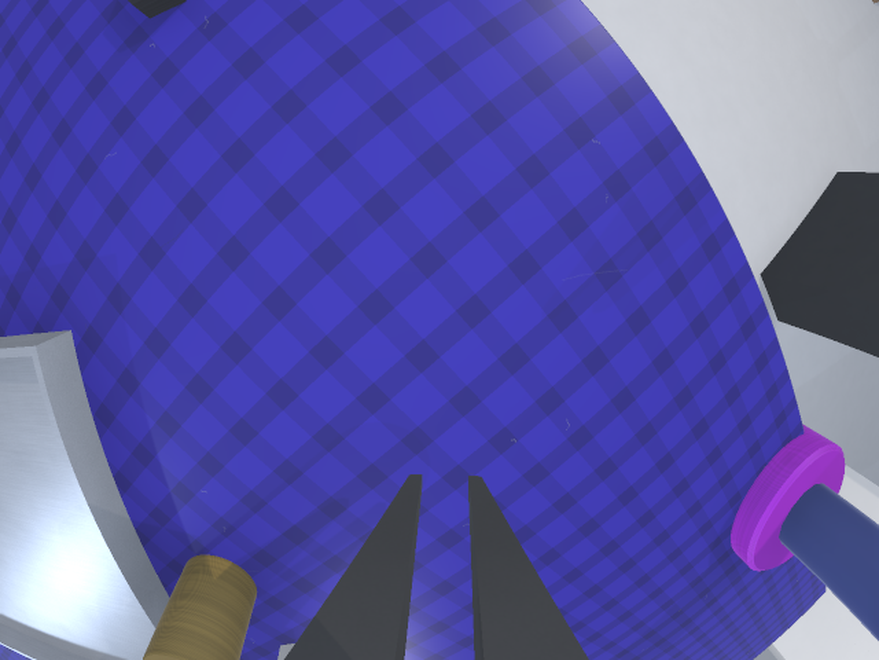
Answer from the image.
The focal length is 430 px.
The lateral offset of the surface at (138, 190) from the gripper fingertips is 10 cm to the left.
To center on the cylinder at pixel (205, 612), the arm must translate left.
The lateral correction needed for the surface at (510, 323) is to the right.
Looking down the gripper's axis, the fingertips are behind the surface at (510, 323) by 3 cm.
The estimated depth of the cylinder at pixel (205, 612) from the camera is 12 cm.
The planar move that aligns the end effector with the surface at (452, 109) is 0 cm to the right and 11 cm up.
